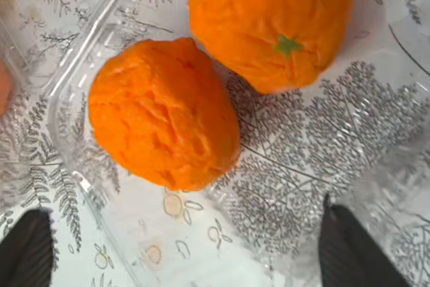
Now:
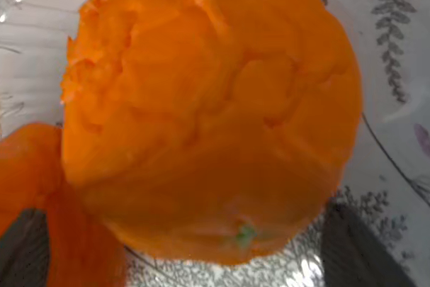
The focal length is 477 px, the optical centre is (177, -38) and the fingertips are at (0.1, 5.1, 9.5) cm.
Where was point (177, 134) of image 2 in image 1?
out of view
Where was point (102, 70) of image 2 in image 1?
out of view
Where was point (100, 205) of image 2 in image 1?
[222, 50]
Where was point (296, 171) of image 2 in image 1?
[305, 1]
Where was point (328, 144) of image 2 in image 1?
out of view
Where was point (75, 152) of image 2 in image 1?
[204, 24]
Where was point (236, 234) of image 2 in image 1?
[277, 42]
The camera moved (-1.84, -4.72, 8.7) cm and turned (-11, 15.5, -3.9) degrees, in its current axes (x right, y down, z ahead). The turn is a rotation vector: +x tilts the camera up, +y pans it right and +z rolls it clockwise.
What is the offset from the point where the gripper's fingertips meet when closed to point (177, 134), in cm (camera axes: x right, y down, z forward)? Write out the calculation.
Match in image 1: out of view, so can't triangulate
Depth: about 8.9 cm
Right of the camera: about 0.0 cm
Down from the camera: about 3.0 cm
Offset = (right, down, depth) - fingertips = (0.0, 3.0, 8.9) - (0.1, 5.1, 9.5) = (-0.1, -2.1, -0.6) cm
Between the fingers? no
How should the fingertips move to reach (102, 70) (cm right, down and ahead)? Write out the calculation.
Match in image 1: out of view, so can't triangulate
Depth: about 9.7 cm
Right of the camera = (x - centre x) * depth / focal length = (102 - 177) * 9.7 / 477 = -1.5 cm
Down from the camera = (y - centre y) * depth / focal length = (70 - (-38)) * 9.7 / 477 = 2.2 cm
Offset = (right, down, depth) - fingertips = (-1.5, 2.2, 9.7) - (0.1, 5.1, 9.5) = (-1.6, -2.9, 0.2) cm
Between the fingers? no
